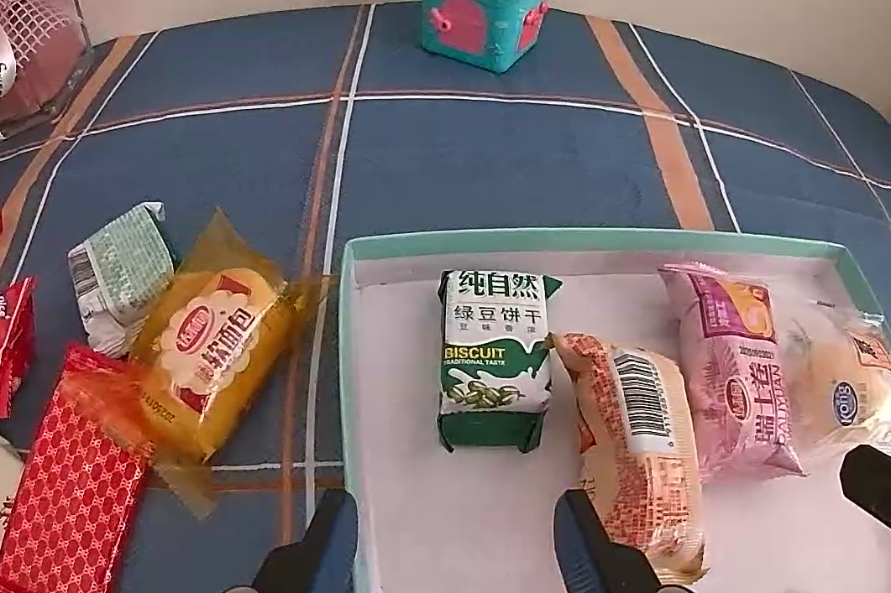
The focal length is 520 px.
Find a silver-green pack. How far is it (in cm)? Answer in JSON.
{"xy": [494, 337], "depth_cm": 19.2}
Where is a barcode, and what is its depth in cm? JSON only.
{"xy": [643, 394], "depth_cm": 17.0}
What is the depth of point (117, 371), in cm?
16.9
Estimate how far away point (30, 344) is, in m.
0.188
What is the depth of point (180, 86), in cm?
29.1
